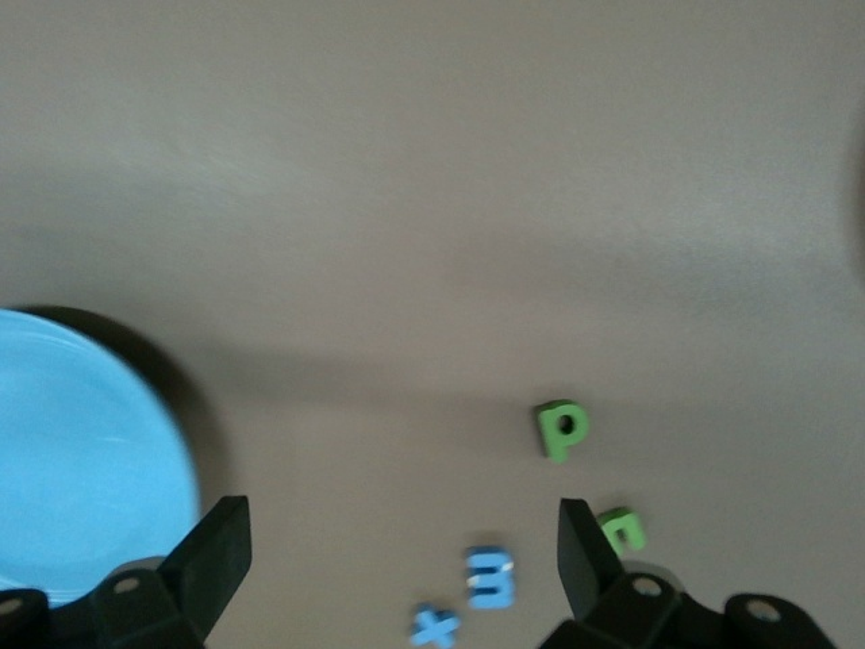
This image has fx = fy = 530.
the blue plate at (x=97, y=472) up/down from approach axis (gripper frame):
down by 1.2in
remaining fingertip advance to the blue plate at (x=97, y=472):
5.0in
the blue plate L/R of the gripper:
left
